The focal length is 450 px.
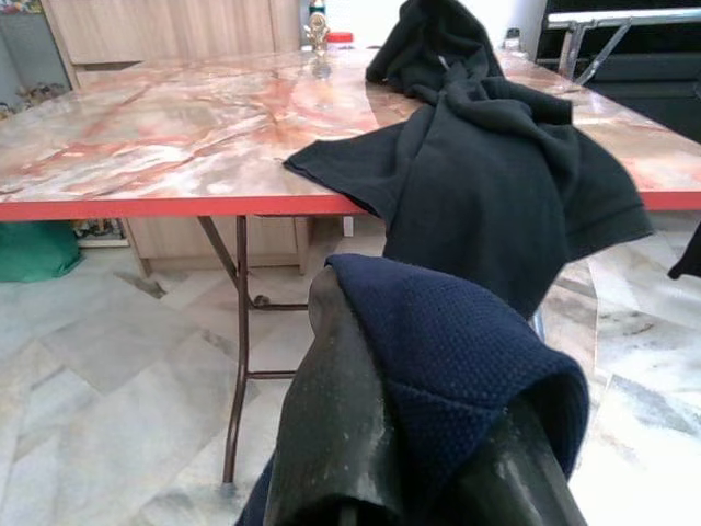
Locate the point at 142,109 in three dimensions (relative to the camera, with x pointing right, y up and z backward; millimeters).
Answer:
(-295, 217, -617)

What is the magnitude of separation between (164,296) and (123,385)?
1.217 ft

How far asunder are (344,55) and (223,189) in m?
0.656

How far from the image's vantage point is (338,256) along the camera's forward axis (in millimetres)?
97

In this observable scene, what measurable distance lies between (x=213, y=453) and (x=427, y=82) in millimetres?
866

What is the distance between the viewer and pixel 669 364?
1.180 metres

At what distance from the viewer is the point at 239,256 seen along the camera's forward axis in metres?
0.936

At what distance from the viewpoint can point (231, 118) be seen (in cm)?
55.6

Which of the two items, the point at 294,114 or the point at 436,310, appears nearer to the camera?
the point at 436,310

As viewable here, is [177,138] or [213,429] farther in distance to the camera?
[213,429]

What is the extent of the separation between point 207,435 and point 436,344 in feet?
3.563

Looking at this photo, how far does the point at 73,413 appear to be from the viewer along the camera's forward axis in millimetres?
1081

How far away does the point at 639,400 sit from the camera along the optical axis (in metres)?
1.082

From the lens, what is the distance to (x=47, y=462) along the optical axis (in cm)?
97.6

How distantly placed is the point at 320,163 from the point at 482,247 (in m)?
0.167

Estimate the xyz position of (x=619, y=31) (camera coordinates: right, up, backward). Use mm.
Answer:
(484, 426, -806)

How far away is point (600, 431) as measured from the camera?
1014 millimetres

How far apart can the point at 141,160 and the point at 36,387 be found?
104.2cm

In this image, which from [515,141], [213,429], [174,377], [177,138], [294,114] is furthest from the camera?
[174,377]

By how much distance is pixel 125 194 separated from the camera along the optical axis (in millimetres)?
377

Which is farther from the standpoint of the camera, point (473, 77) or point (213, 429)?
point (213, 429)

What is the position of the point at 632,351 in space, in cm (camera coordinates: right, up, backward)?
(76.8, -24.0, -122.1)

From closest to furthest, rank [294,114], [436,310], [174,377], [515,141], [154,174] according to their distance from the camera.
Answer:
[436,310]
[515,141]
[154,174]
[294,114]
[174,377]
